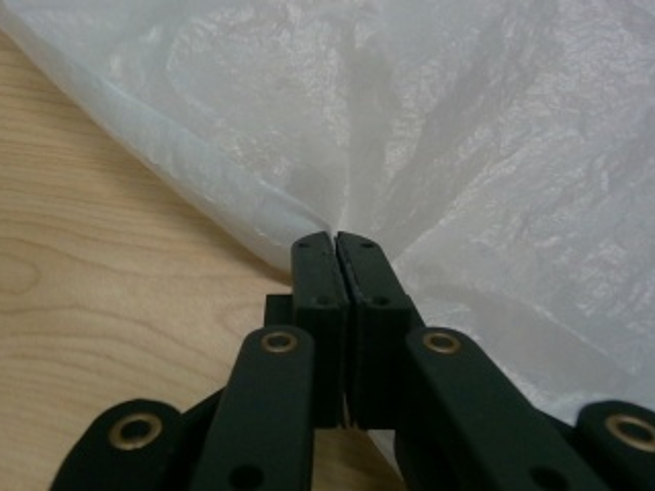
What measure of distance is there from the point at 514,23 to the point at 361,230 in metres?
0.11

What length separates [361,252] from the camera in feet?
0.31

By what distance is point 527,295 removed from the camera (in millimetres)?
109

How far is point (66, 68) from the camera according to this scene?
0.14 meters

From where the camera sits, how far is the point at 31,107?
152 millimetres

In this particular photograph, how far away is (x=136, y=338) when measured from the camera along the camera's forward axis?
114 mm

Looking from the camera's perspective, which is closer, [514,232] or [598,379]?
[598,379]

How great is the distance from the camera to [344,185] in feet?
0.41

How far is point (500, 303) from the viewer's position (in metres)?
0.11

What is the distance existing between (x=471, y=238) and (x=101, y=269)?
0.10 metres

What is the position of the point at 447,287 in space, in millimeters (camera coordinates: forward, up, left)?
(108, -10, -28)

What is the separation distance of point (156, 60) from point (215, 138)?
48mm

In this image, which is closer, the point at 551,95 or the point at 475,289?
the point at 475,289

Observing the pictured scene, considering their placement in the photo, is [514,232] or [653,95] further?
[653,95]

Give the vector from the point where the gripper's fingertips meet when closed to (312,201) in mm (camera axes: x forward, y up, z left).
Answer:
(9, 18, 4)

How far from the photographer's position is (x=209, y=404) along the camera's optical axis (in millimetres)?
65

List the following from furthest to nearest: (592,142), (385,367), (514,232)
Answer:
(592,142) → (514,232) → (385,367)

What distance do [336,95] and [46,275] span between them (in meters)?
0.11

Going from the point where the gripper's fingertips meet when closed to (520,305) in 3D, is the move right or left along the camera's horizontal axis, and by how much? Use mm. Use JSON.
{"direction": "right", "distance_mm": 44}

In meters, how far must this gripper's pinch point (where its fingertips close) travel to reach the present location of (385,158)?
0.04

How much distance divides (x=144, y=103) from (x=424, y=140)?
8.9 cm

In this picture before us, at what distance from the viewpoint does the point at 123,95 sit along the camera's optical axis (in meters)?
0.13

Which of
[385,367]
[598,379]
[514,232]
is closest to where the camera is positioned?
[385,367]

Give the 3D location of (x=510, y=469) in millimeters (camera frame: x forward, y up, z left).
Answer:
(49, -24, -19)

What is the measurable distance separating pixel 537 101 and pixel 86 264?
152 millimetres

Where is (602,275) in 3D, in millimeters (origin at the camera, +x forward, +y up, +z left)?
(115, -7, -68)

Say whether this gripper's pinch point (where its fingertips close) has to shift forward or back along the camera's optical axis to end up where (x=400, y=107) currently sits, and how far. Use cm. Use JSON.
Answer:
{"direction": "forward", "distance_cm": 3.0}
